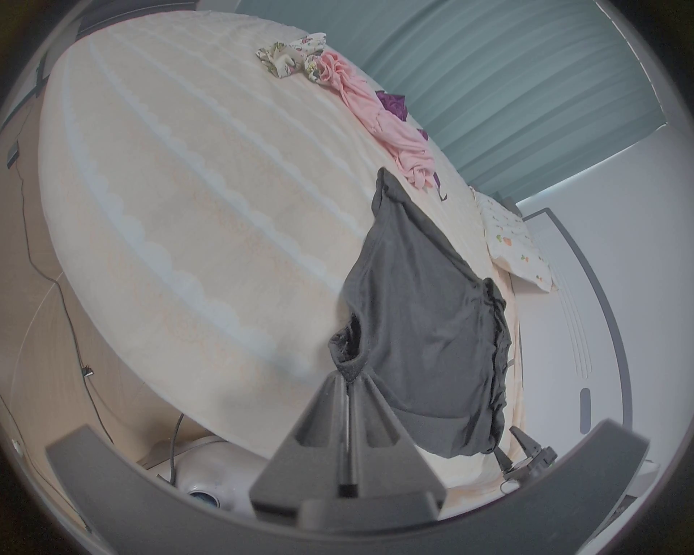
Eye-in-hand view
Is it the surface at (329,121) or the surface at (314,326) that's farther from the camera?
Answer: the surface at (329,121)
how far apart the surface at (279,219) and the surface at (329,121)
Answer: 240 mm
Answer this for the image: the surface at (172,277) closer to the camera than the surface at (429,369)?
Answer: yes
